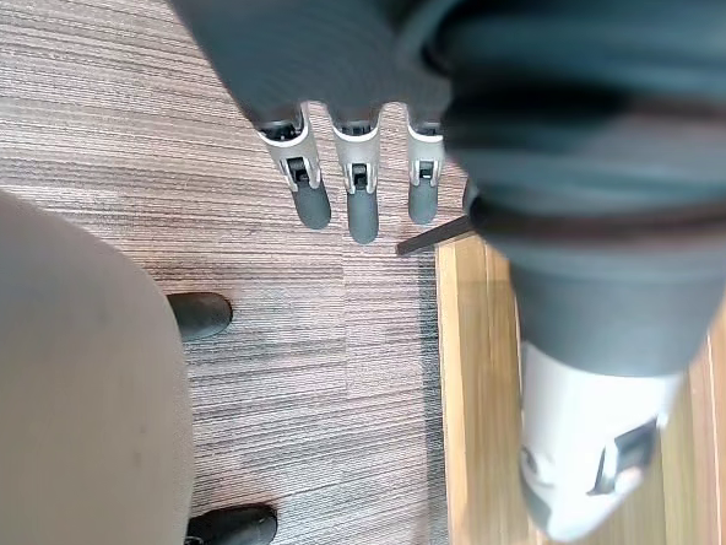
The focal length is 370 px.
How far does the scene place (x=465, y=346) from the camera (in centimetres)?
55.4

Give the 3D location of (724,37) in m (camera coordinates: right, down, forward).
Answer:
(0.041, -0.027, 0.041)

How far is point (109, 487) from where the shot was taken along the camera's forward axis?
0.126 m

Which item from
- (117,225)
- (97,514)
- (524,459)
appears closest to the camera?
(524,459)

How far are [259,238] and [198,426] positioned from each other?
0.906 feet

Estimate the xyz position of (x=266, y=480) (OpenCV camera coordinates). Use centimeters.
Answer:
(-14.1, 30.6, 54.3)

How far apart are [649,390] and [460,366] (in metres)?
0.518

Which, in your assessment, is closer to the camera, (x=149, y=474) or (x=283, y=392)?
(x=149, y=474)

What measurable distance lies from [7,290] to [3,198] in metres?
0.041

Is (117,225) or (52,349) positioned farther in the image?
(117,225)

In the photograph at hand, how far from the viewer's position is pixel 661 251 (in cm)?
4.8

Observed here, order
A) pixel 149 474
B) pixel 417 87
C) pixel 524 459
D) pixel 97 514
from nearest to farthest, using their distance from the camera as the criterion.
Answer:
1. pixel 417 87
2. pixel 524 459
3. pixel 97 514
4. pixel 149 474

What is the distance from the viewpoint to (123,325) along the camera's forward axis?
0.512 feet

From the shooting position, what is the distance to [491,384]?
1.812 ft

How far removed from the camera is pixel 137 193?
1.677 ft

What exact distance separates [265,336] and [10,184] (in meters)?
0.353

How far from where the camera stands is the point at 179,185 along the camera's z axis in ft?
1.736

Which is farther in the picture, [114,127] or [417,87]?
[114,127]

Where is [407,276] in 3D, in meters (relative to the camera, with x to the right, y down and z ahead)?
(0.079, 0.007, 0.653)

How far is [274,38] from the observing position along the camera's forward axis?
61 mm

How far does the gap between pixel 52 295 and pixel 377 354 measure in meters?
0.525

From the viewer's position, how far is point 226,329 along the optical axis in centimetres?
53.9

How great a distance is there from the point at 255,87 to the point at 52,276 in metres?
0.108
